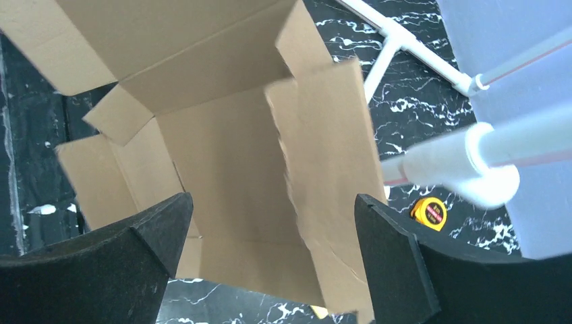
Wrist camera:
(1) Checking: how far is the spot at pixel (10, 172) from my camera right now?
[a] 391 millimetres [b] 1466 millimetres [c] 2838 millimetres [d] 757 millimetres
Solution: [a]
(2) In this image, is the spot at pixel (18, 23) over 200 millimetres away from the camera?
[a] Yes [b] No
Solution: [a]
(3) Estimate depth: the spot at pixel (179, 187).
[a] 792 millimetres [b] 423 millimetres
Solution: [b]
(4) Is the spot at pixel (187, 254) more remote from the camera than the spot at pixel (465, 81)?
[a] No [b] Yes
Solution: [a]
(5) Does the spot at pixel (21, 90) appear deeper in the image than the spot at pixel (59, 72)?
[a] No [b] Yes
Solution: [b]
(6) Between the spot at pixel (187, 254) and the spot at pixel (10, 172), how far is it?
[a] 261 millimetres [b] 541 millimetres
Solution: [a]
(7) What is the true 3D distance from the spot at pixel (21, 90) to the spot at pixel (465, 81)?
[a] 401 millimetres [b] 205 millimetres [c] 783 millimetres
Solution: [c]
